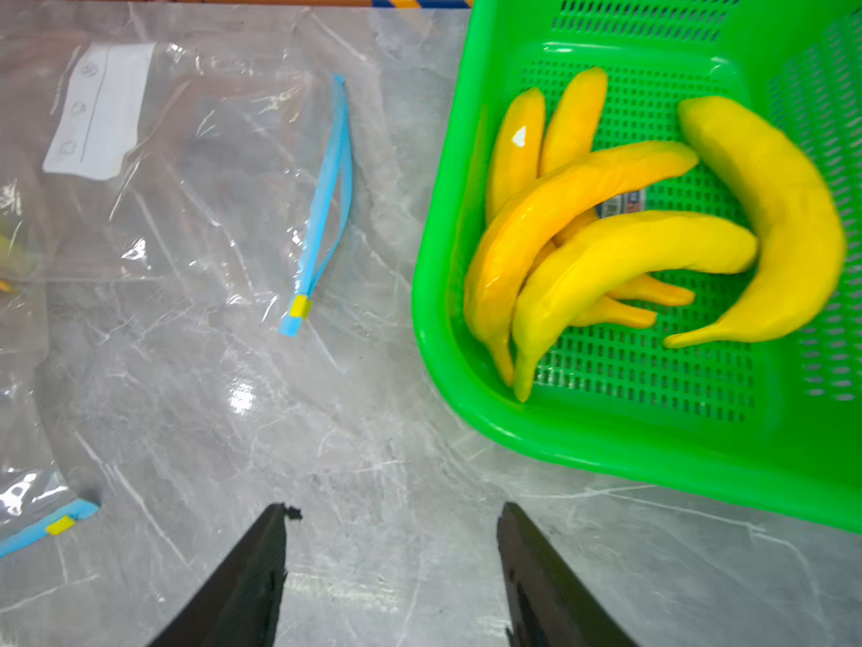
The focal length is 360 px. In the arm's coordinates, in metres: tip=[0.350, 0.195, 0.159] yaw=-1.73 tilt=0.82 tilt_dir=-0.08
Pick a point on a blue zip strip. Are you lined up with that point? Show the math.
Blue zip strip: at (79, 508)
Spot straight below the gripper: (416, 486)
Error right in the image ≈ -0.224 m
Error up in the image ≈ -0.015 m
Image right, in the arm's axes = (cos(yaw), sin(yaw)) = (cos(-1.73), sin(-1.73)) = (-0.159, -0.987)
Image up, in the arm's axes = (-sin(yaw), cos(yaw)) = (0.987, -0.159)
Move = error right · image right + error up · image up = -0.224 · (-0.159, -0.987) + (-0.015) · (0.987, -0.159) = (0.021, 0.223) m
New position = tip + move = (0.350, 0.195) + (0.021, 0.223) = (0.371, 0.418) m
Distance to move = √(0.021² + 0.223²) = 0.224 m
Lined up (within 0.02 m)? 0.224 ≥ 0.02, so no
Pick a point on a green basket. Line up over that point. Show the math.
Green basket: at (783, 425)
Spot straight below the gripper: (416, 486)
Error right in the image ≈ 0.224 m
Error up in the image ≈ 0.035 m
Image right, in the arm's axes = (cos(yaw), sin(yaw)) = (cos(-1.73), sin(-1.73)) = (-0.159, -0.987)
Image up, in the arm's axes = (-sin(yaw), cos(yaw)) = (0.987, -0.159)
Move = error right · image right + error up · image up = 0.224 · (-0.159, -0.987) + 0.035 · (0.987, -0.159) = (-0.001, -0.227) m
New position = tip + move = (0.350, 0.195) + (-0.001, -0.227) = (0.349, -0.032) m
Distance to move = √((-0.001)² + (-0.227)²) = 0.227 m
Lined up before the move (within 0.02 m)? 0.227 ≥ 0.02, so no
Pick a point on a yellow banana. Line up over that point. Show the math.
Yellow banana: at (628, 246)
Spot straight below the gripper: (416, 486)
Error right in the image ≈ 0.120 m
Error up in the image ≈ 0.117 m
Image right, in the arm's axes = (cos(yaw), sin(yaw)) = (cos(-1.73), sin(-1.73)) = (-0.159, -0.987)
Image up, in the arm's axes = (-sin(yaw), cos(yaw)) = (0.987, -0.159)
Move = error right · image right + error up · image up = 0.120 · (-0.159, -0.987) + 0.117 · (0.987, -0.159) = (0.096, -0.137) m
New position = tip + move = (0.350, 0.195) + (0.096, -0.137) = (0.446, 0.058) m
Distance to move = √(0.096² + (-0.137)²) = 0.167 m
Lined up before the move (within 0.02 m)? 0.167 ≥ 0.02, so no
